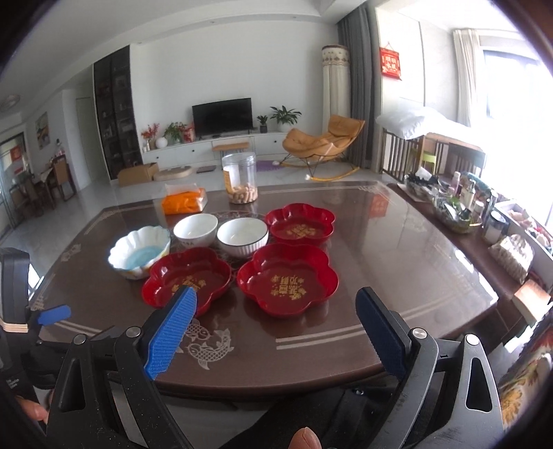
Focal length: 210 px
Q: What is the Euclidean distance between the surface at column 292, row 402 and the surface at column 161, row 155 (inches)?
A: 131.5
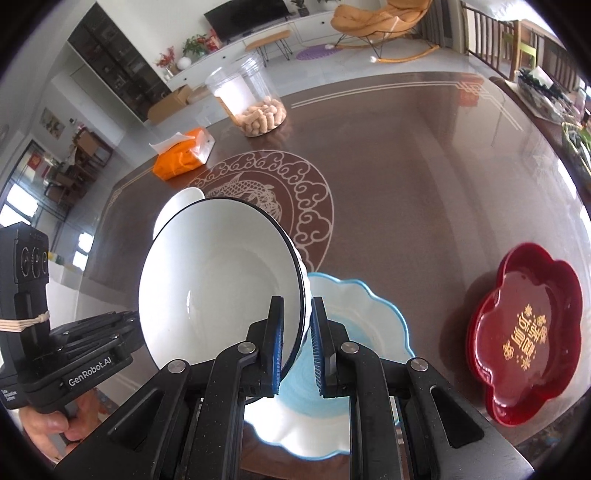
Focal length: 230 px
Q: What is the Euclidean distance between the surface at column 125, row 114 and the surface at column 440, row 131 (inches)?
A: 184.0
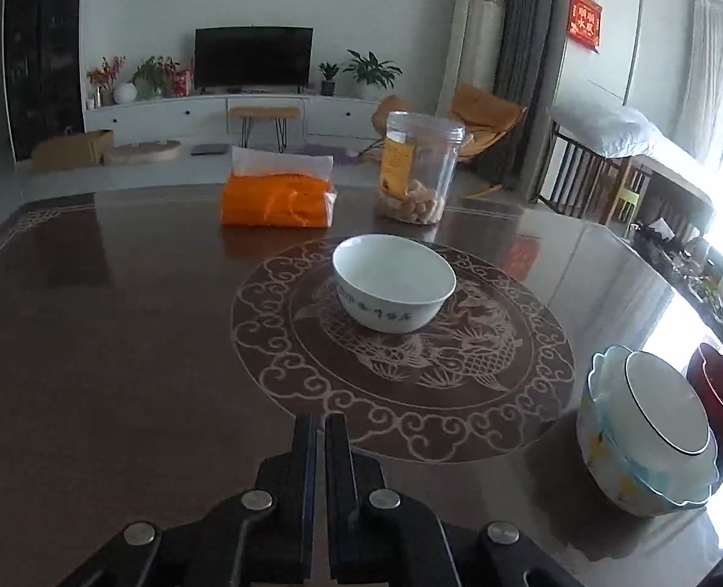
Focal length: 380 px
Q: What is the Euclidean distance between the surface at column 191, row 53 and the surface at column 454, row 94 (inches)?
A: 77.0
